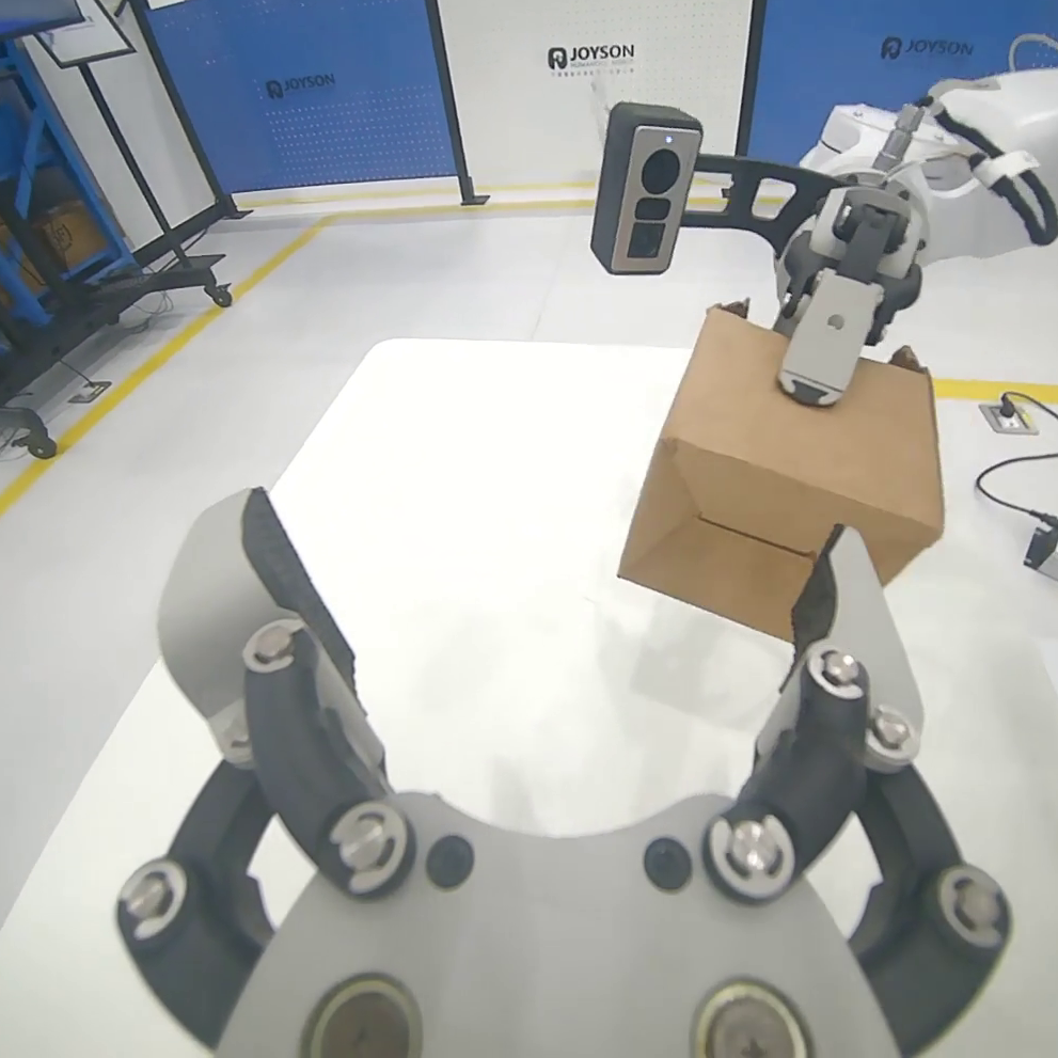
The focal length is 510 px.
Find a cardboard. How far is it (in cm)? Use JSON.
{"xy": [753, 476], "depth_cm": 14.7}
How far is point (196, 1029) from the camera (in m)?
0.05
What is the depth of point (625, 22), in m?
2.18
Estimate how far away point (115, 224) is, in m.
2.31
